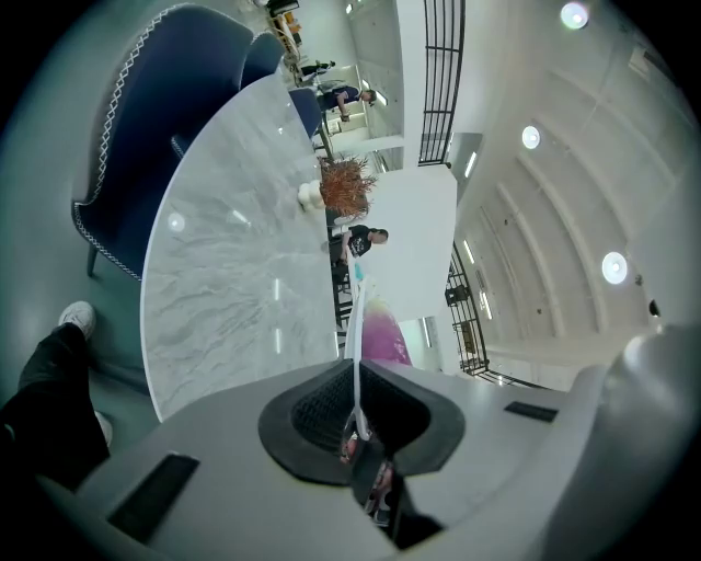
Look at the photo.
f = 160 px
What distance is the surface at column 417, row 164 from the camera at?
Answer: 13.2 feet
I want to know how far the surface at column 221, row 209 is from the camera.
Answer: 0.7 feet
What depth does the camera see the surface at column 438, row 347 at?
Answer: 13.9 feet
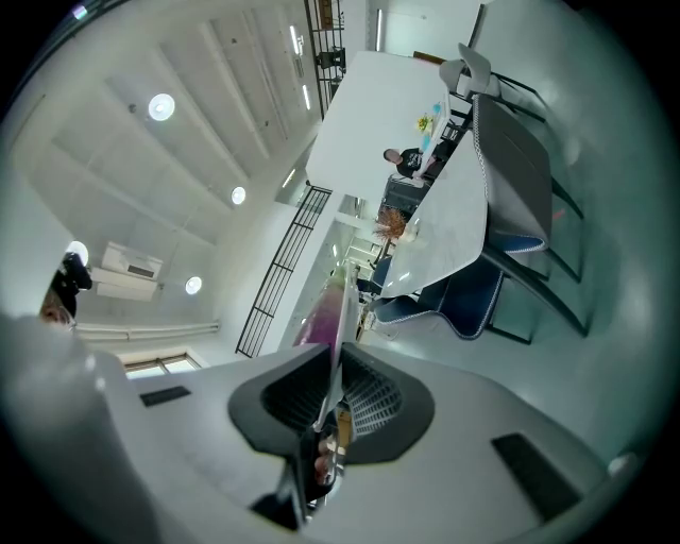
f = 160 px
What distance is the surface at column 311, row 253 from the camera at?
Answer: 16.1 feet
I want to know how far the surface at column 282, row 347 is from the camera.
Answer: 15.2 feet
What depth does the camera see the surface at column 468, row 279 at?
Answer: 2.4 feet
